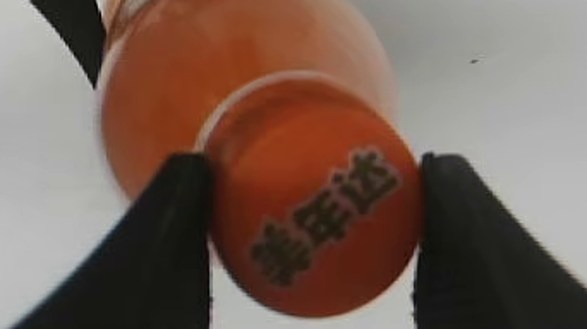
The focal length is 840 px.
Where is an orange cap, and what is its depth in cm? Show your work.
Position in the image: (318, 206)
Edges: (306, 79), (324, 316)
Apparent size = sqrt((324 - 306)^2 + (316 - 79)^2) = 238 px
Actual size: about 3.3 cm
Depth = focal length * actual size / apparent size = 840 * 3.3 / 238 = 11.6 cm
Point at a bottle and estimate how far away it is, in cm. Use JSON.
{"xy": [239, 60], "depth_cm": 14.2}
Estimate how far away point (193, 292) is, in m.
0.10
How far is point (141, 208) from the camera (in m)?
0.10
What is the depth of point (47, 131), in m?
0.33
